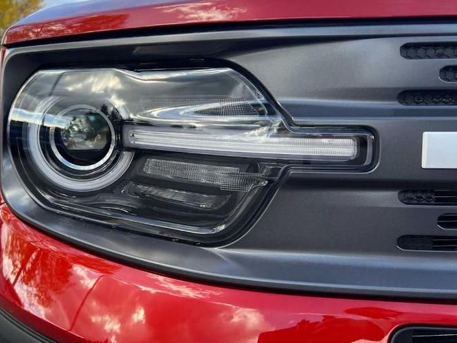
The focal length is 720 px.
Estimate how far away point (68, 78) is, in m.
0.984
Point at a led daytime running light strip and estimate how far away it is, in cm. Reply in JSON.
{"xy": [242, 144], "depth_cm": 88.2}
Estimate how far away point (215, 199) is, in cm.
90.9
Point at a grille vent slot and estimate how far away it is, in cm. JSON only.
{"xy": [434, 50], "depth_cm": 82.9}
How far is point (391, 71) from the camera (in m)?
0.834
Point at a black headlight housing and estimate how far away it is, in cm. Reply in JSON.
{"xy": [162, 146], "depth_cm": 91.7}
